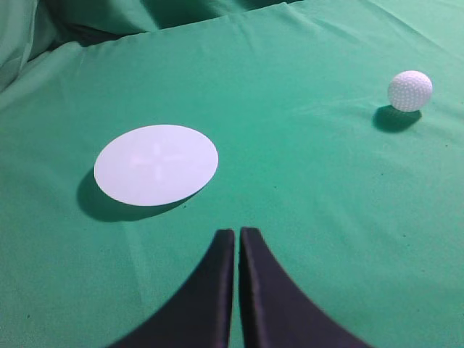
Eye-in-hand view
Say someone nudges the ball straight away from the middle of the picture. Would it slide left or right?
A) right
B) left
A
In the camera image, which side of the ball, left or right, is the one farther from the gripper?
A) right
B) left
A
